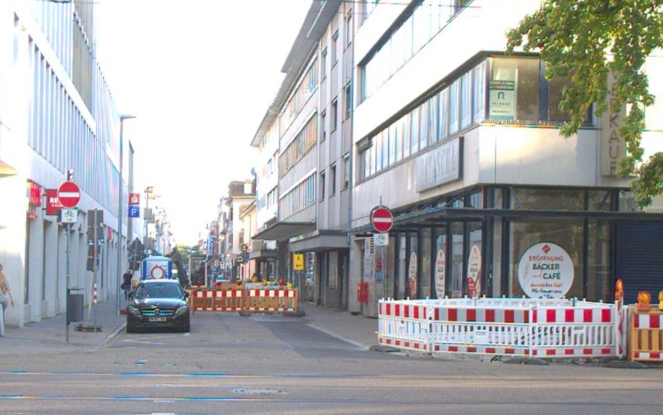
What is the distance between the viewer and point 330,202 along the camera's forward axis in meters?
53.8

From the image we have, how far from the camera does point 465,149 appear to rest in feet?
92.1

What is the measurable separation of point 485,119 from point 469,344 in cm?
554

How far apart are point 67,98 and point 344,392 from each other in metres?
26.0

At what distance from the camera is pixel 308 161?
6433 centimetres

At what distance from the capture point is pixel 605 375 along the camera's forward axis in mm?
19187

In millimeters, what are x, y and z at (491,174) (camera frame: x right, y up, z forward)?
(3833, 749, 26597)

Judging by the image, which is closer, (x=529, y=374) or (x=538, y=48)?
(x=529, y=374)

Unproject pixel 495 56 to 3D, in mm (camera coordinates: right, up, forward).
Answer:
(3946, 3478, 26919)

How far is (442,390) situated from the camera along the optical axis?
1591 cm

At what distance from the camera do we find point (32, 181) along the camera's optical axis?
29.5m

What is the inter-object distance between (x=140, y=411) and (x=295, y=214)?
2301 inches

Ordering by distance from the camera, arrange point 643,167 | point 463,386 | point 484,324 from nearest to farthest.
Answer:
point 463,386
point 484,324
point 643,167

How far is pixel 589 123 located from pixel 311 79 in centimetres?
3702

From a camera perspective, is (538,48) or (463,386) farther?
(538,48)

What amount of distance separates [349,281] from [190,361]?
28293mm

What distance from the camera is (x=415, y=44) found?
3580 centimetres

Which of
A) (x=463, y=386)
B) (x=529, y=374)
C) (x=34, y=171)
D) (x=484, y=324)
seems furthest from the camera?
(x=34, y=171)

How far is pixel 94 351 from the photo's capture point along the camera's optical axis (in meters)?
23.5

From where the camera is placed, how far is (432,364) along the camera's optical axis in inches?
828

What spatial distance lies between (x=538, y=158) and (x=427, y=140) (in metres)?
6.59

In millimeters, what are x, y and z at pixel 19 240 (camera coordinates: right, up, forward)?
(-8179, -811, 28065)
